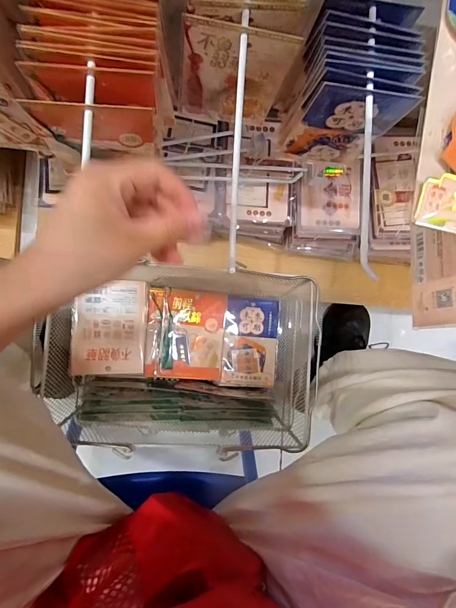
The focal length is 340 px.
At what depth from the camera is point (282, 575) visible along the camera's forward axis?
0.322m

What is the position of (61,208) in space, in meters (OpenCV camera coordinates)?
(-0.097, -0.056, 0.196)

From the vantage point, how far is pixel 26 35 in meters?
0.252

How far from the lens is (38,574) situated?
0.974ft

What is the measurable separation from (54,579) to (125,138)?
16.21 inches

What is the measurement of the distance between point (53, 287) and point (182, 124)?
41.7 centimetres

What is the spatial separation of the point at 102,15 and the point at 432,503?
469 mm

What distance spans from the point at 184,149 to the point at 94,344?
1.057ft

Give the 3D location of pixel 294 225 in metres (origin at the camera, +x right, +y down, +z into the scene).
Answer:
(0.108, -0.129, 0.550)

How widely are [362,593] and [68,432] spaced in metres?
0.522

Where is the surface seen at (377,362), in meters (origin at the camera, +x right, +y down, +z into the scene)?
(0.231, 0.090, 0.519)

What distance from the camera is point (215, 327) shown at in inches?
21.23

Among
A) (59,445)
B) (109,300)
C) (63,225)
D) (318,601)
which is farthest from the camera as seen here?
(109,300)

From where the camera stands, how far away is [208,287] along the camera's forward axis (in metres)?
0.531

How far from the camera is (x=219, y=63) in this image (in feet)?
1.027

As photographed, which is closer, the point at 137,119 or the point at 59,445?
the point at 137,119

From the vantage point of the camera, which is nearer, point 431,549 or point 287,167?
point 431,549

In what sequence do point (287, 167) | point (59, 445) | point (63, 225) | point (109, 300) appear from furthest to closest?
point (287, 167)
point (109, 300)
point (59, 445)
point (63, 225)

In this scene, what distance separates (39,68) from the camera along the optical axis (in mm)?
262

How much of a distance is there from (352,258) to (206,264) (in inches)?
10.74

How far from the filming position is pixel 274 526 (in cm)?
34.2

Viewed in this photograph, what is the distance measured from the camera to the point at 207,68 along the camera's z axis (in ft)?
1.052
